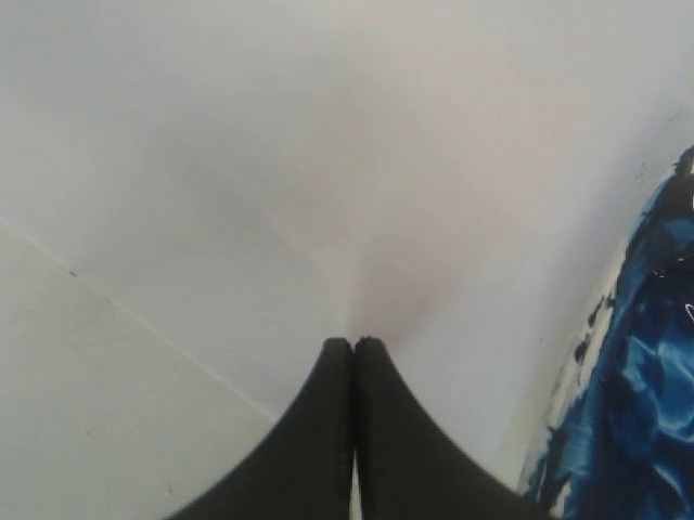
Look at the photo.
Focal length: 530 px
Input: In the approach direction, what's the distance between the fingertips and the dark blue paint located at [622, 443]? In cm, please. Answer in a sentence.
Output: The gripper's remaining advance to be level with the dark blue paint located at [622, 443] is 2.6 centimetres.
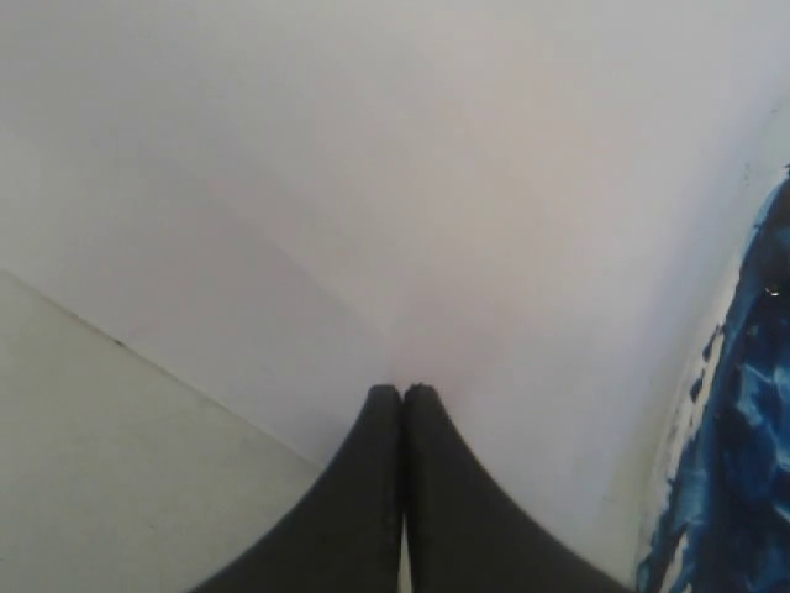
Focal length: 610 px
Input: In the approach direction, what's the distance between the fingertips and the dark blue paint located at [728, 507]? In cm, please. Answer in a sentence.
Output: The gripper's remaining advance to be level with the dark blue paint located at [728, 507] is 2.6 centimetres.
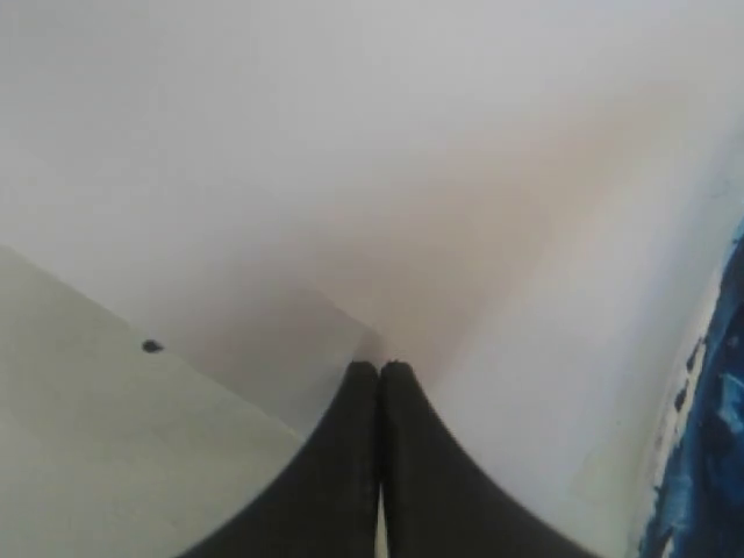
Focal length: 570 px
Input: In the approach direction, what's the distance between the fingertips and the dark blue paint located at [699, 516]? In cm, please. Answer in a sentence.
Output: The gripper's remaining advance to be level with the dark blue paint located at [699, 516] is 1.8 centimetres.
